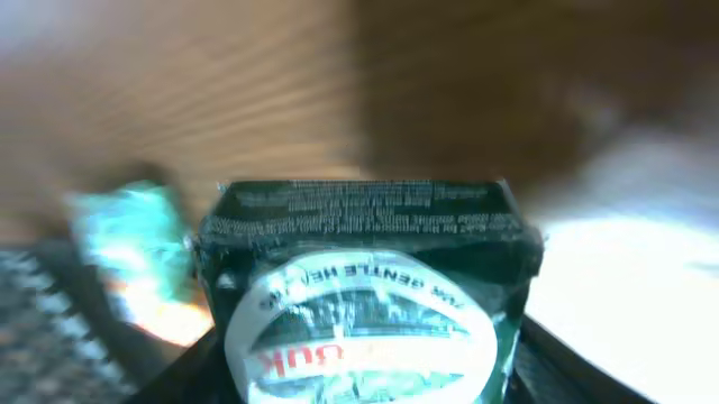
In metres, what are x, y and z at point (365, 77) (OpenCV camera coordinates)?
(0.003, -0.037, 0.111)

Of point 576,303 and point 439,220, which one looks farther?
point 576,303

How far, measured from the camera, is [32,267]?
1.265ft

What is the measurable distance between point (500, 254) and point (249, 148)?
12.3 cm

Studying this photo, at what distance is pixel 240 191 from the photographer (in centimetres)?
7.4

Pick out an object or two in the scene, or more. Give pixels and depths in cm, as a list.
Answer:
- white oval label (360,303): 6.5 cm

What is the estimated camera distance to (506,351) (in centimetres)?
6.6

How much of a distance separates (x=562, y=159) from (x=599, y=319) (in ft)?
0.176

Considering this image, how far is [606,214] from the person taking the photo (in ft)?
0.308

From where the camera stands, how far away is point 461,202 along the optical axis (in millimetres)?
69

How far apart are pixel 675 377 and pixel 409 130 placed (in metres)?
0.107

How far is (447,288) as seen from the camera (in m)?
0.063

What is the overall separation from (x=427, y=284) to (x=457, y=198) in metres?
0.018

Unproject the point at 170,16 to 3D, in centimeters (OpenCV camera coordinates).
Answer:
(-7.4, -7.3, 14.4)

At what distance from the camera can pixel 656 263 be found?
0.306 feet

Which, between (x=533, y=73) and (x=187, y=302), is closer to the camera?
(x=533, y=73)

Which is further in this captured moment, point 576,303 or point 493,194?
point 576,303

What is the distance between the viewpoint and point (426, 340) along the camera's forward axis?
0.067m
